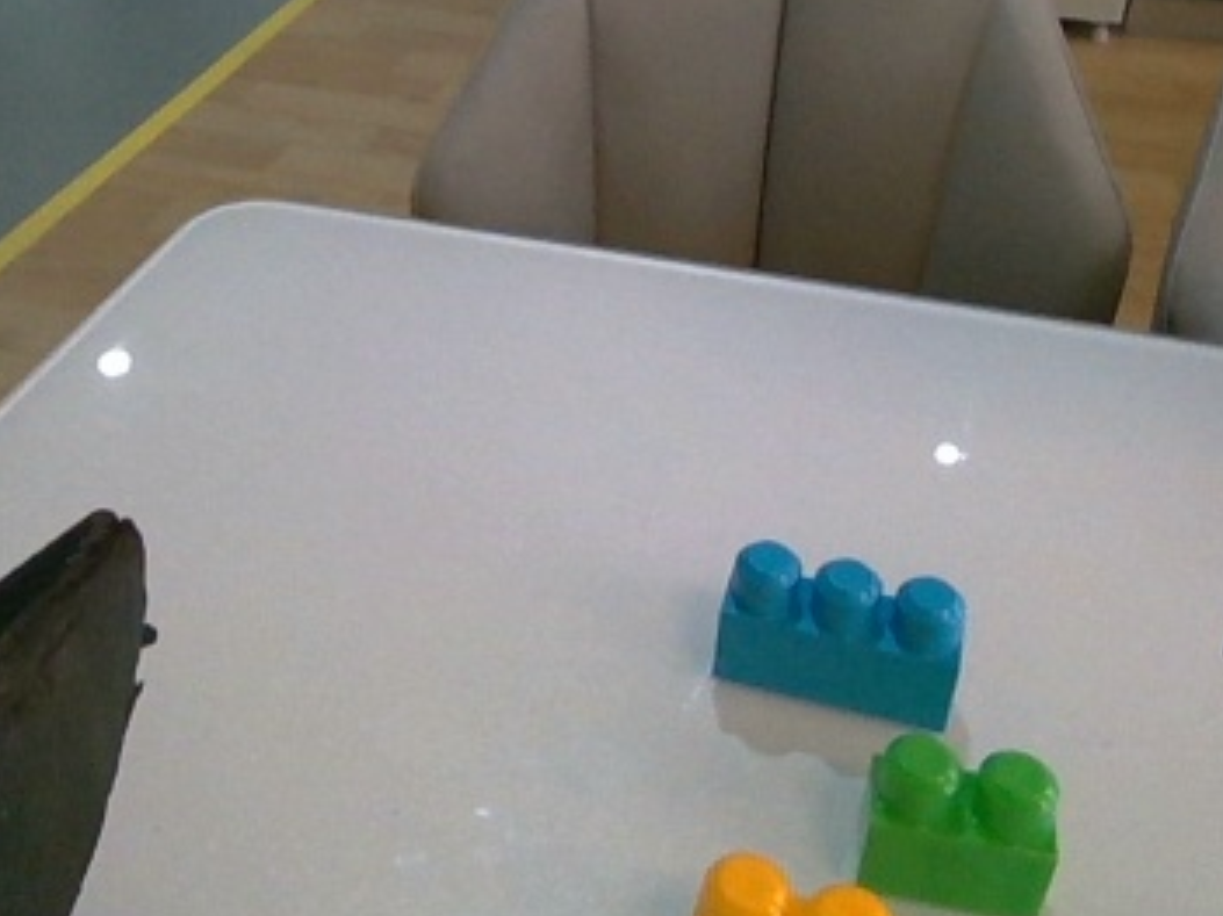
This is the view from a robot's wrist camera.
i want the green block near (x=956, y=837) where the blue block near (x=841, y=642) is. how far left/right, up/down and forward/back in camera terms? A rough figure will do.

left 24 mm, then up 45 mm, then forward 79 mm

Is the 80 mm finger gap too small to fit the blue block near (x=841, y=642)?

nope

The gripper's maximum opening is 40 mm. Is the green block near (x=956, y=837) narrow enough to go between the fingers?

nope

